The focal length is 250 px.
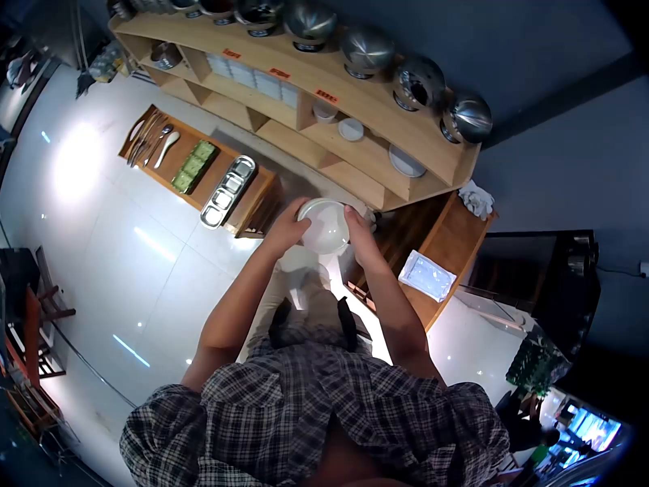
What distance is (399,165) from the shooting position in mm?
1059

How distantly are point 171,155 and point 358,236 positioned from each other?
76.1cm

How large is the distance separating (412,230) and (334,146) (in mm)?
526

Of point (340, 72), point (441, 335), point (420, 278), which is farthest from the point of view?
point (441, 335)

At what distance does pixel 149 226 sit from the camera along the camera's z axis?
5.115 ft

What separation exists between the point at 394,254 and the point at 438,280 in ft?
0.885

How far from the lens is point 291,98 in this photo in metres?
0.944

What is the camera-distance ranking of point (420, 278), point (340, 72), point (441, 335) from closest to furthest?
1. point (340, 72)
2. point (420, 278)
3. point (441, 335)

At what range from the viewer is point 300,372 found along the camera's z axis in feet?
0.820

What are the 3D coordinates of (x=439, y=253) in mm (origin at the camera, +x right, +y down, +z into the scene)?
(452, 40, 904)

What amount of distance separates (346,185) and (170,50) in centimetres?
133.4

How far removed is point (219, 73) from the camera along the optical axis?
0.936 m

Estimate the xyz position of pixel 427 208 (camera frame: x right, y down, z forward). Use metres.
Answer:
(0.466, -0.152, 1.041)

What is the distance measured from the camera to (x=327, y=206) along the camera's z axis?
510 millimetres

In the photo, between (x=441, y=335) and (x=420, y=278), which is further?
(x=441, y=335)

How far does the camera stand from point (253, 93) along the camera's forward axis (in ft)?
3.273

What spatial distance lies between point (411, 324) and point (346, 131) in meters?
0.878

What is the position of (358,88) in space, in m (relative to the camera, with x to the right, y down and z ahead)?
(0.120, -0.497, 0.689)

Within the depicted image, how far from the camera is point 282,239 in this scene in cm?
43.3

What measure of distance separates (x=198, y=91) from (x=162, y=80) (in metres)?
0.470

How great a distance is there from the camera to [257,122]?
131.0 cm
